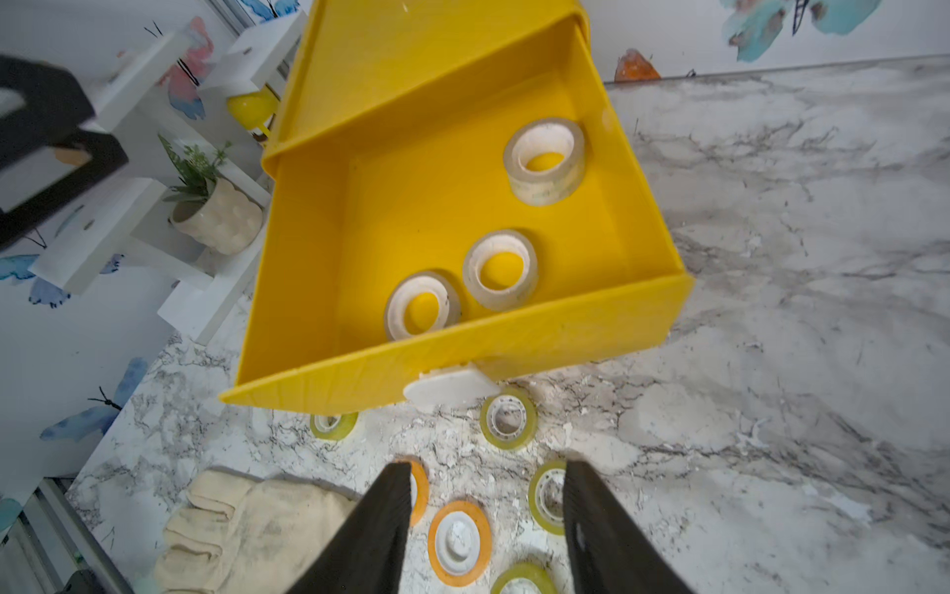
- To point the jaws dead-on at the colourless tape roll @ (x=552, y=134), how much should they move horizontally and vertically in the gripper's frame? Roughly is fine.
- 4 cm to the right, 8 cm up
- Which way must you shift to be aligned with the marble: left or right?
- right
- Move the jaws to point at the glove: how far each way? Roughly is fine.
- 22 cm to the left, 26 cm down
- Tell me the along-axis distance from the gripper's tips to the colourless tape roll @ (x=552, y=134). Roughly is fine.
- 15 cm
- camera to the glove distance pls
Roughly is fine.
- 33 cm
